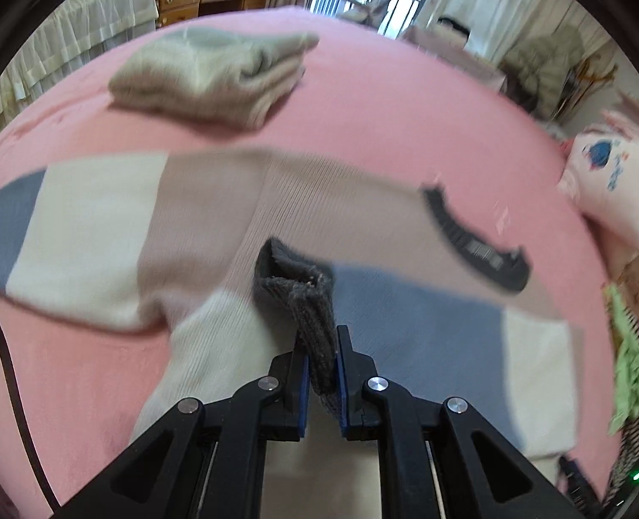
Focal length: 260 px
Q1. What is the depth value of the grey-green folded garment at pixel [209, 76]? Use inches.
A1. 7.0 inches

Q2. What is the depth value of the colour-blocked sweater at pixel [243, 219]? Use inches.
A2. 6.3 inches

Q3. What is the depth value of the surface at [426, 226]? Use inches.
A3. 8.0 inches

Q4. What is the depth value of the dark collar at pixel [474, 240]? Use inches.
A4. 8.6 inches

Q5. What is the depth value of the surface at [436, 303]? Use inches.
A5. 6.4 inches

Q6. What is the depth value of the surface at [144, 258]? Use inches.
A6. 4.9 inches

